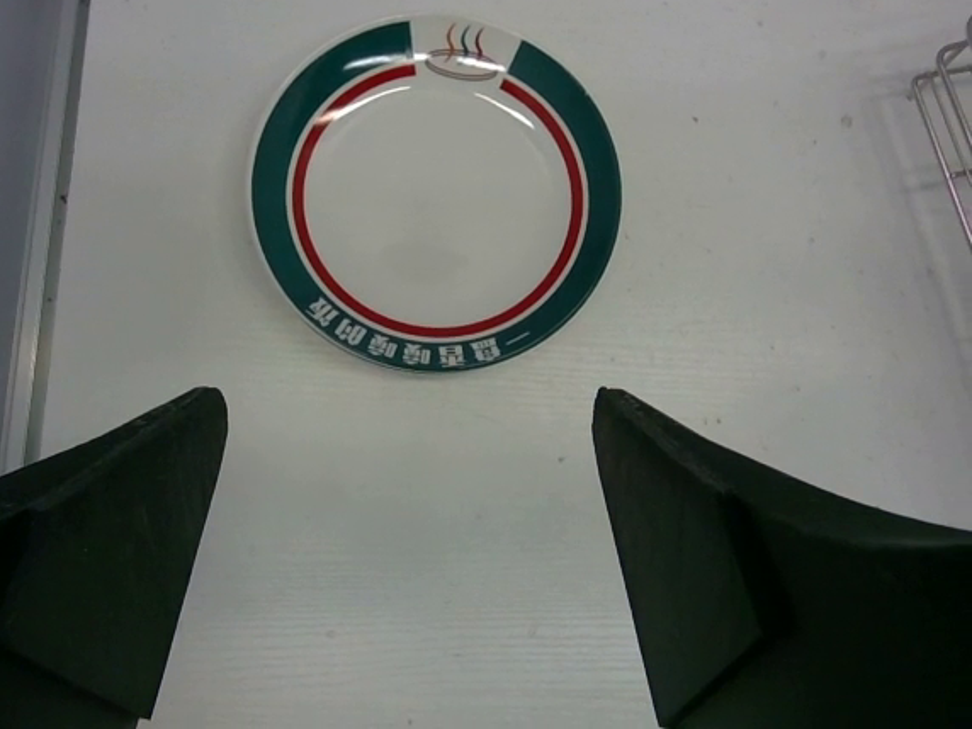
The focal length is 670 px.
how far is the rack at 947,135 off the gripper centerline, left or right? Answer in a sentence.
Answer:
It's 32.7cm right.
Please report the distance between the lens and the rack at 947,135. Answer in a sentence.
Answer:
The rack at 947,135 sits about 40.9cm away.
